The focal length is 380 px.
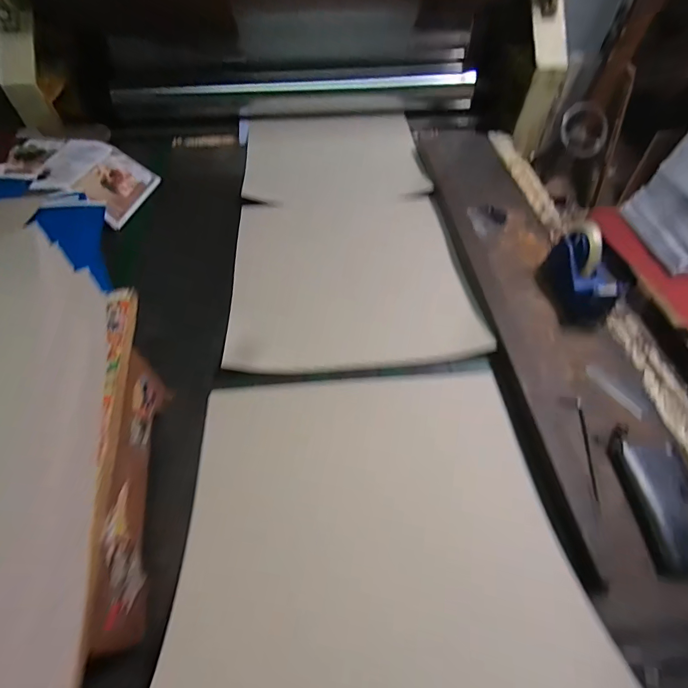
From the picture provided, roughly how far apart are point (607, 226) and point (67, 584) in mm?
2521

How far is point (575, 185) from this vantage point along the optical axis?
217.4cm

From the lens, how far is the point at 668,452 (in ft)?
1.706

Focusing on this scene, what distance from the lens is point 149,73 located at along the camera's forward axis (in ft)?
3.511

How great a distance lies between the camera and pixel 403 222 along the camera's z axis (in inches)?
33.36

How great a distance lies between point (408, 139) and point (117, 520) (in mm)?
1079

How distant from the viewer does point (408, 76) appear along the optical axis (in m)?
1.140

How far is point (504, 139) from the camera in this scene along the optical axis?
107.1 cm

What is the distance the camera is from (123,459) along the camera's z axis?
451mm

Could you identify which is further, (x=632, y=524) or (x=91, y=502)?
(x=632, y=524)

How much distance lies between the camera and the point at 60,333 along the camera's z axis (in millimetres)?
412

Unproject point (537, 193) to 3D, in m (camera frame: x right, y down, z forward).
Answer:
(0.462, -0.360, 0.919)

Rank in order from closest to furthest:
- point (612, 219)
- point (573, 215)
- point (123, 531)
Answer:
point (123, 531)
point (612, 219)
point (573, 215)

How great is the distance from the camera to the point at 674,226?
171.3 cm

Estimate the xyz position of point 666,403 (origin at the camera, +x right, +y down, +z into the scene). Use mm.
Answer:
(496, 91, 591)

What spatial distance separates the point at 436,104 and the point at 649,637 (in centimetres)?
127.2

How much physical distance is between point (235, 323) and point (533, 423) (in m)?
0.501

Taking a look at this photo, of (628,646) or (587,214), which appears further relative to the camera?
(587,214)

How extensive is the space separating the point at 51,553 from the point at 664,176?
7.953 feet

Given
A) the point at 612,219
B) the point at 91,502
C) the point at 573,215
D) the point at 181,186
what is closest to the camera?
the point at 91,502

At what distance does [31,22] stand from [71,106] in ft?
0.533

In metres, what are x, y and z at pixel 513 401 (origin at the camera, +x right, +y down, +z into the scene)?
(0.254, 0.085, 0.574)
